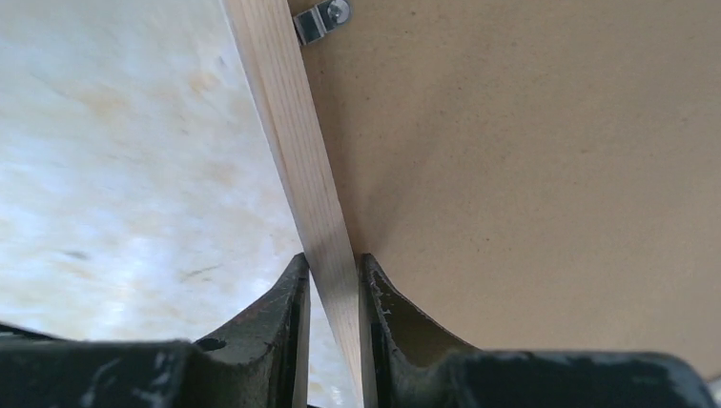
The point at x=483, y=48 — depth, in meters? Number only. 0.197
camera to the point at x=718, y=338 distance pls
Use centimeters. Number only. 34.6
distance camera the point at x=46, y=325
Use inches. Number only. 10.4
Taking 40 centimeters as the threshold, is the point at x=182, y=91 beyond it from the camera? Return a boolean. False
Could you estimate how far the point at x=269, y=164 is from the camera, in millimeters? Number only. 219
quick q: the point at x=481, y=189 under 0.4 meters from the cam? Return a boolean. True
